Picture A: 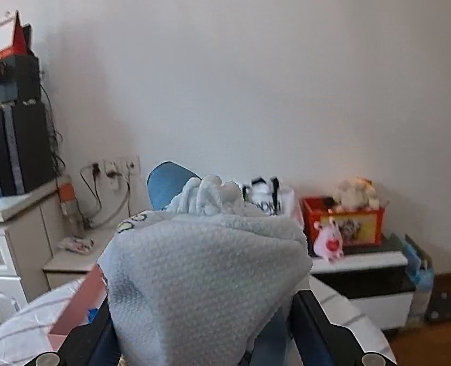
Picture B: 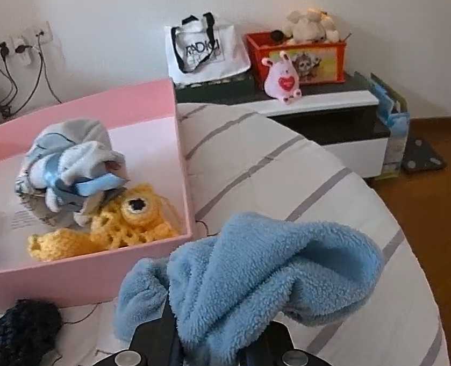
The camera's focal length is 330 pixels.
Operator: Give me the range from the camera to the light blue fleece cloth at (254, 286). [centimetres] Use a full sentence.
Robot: Measured from the camera, the light blue fleece cloth at (254, 286) is 8.7 centimetres away.
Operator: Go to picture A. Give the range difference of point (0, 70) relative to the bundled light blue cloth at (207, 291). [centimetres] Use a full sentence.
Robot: Seen from the camera, point (0, 70) lies further off than the bundled light blue cloth at (207, 291) by about 103.6 centimetres.
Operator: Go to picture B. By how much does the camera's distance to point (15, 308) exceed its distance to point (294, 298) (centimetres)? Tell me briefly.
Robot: The extra depth of point (15, 308) over point (294, 298) is 7.6 centimetres.
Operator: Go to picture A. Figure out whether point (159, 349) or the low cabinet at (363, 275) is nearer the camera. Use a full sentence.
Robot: Of the low cabinet at (363, 275) and point (159, 349), the camera is closer to point (159, 349).
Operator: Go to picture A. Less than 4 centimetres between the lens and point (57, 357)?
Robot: No
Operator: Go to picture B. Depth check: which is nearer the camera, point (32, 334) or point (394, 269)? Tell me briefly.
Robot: Depth-wise, of point (32, 334) and point (394, 269), the nearer is point (32, 334).
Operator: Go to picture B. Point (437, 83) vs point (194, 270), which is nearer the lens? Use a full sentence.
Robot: Between point (437, 83) and point (194, 270), the one that comes first in depth is point (194, 270).
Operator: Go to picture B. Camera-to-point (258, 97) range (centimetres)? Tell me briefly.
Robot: The z-distance from the camera to point (258, 97) is 109.4 centimetres.
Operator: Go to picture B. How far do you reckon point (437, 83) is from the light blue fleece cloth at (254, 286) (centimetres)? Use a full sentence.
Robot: The distance from point (437, 83) to the light blue fleece cloth at (254, 286) is 180.9 centimetres.
